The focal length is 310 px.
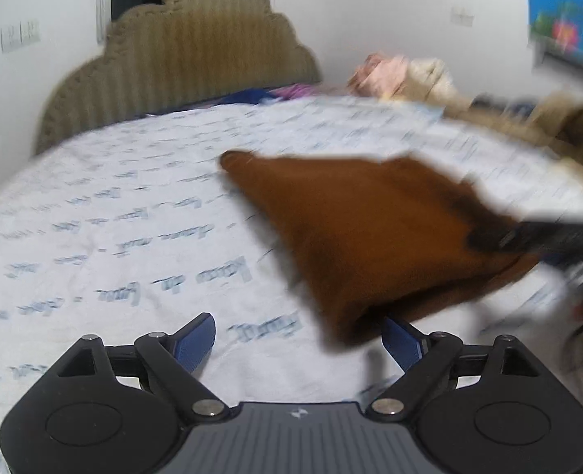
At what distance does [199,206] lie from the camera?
0.312 m

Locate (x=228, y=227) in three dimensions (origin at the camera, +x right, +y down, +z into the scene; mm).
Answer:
(-57, -8, 273)

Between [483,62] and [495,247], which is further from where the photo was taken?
[483,62]

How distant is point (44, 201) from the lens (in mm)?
327

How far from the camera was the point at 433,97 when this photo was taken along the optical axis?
0.909m

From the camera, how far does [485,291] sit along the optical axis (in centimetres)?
18.7

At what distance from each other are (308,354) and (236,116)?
2.104ft

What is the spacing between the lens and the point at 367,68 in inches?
46.65

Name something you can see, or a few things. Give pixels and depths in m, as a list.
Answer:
- sweater (368,234): 0.198 m

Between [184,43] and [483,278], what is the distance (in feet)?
5.237

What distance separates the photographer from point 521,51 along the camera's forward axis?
1375 mm

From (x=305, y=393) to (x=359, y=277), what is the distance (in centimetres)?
6.6

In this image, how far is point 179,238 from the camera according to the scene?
0.854 ft

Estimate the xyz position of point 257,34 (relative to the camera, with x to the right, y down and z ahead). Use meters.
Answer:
(-0.221, -1.262, 1.596)

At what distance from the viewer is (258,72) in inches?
67.94

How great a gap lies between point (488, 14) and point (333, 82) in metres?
1.435

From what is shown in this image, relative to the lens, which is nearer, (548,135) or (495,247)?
(495,247)

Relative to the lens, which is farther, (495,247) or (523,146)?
(523,146)
